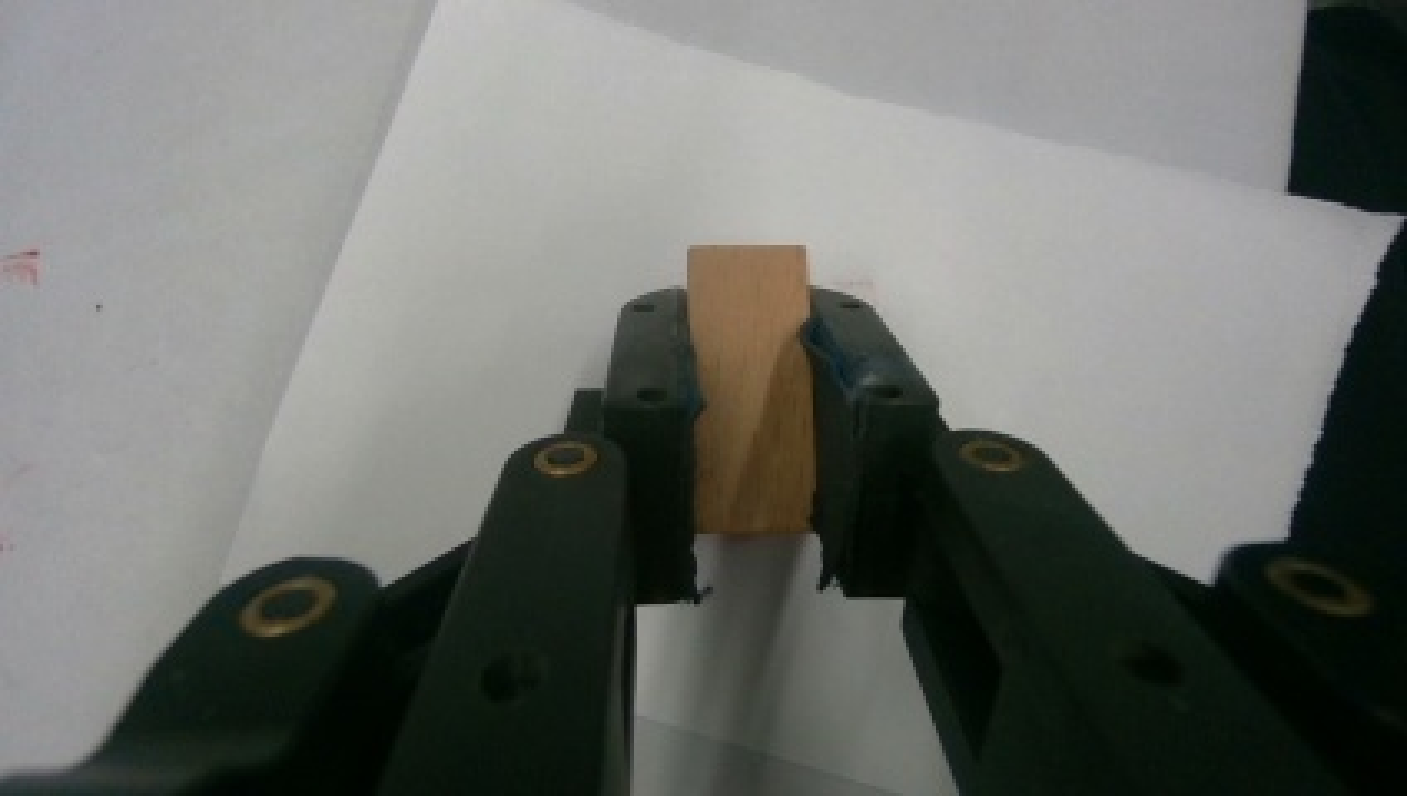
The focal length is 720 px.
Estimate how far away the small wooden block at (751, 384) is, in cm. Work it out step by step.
Actual size ≈ 3.9 cm
Edge pixels: (747, 248), (756, 533)
Size in the image = √((756 - 747)² + (533 - 248)²) = 285 px
Depth = focal length · actual size / size in the image = 720 · 3.9 / 285 = 9.9 cm
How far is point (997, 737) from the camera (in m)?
0.063
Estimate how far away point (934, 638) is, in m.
0.078
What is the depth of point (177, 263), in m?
0.112
